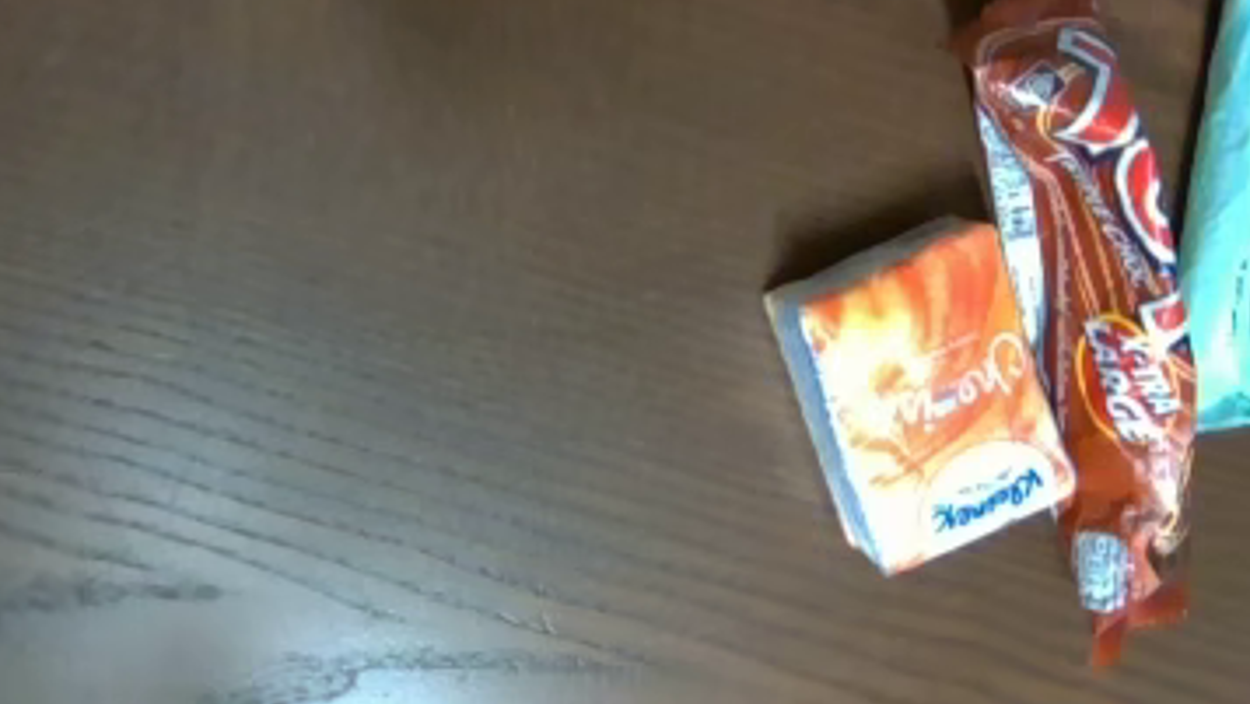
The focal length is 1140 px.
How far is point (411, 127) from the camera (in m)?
0.27
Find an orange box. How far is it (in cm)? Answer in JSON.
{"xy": [908, 352], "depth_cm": 26.0}
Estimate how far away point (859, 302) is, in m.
0.26
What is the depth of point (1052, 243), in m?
0.26
